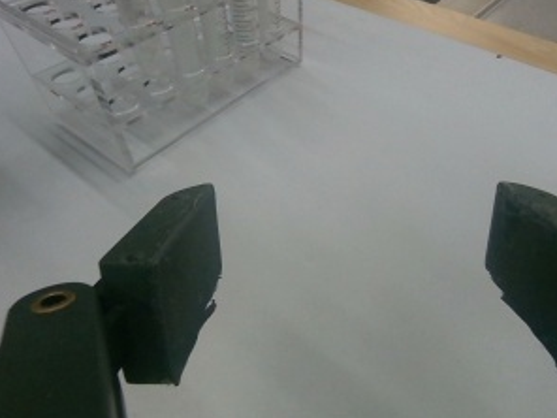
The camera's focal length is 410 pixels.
(1) Would point x=422, y=63 be farther from the viewpoint than point x=266, y=383?
A. No B. Yes
Solution: B.
(2) Which one's nearer, point x=177, y=127 or point x=520, y=298?
A. point x=520, y=298 B. point x=177, y=127
Solution: A.
(3) quick q: point x=185, y=215 under 200 mm from the cam?
A. Yes B. No
Solution: A.
(4) Point x=429, y=130 and point x=367, y=381: which of them is farther from the lens?
A. point x=429, y=130 B. point x=367, y=381
Solution: A.
(5) Can you measure point x=177, y=127 to point x=185, y=215?
A. 390 mm B. 809 mm C. 1680 mm D. 188 mm
Solution: D.
